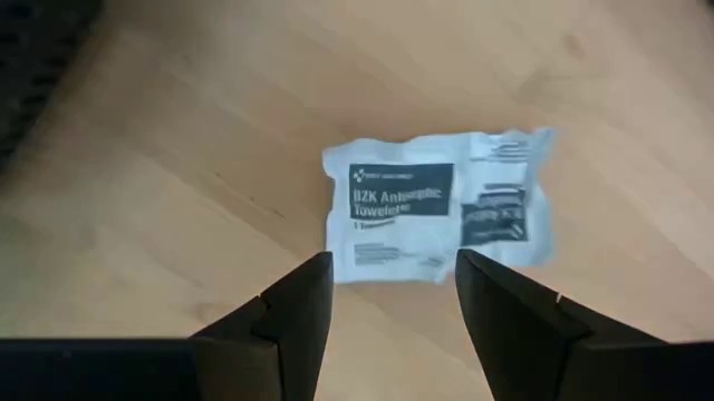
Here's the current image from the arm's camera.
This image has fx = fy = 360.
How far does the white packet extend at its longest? 0.082 m
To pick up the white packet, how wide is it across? 0.055 m
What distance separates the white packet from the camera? 0.131 m
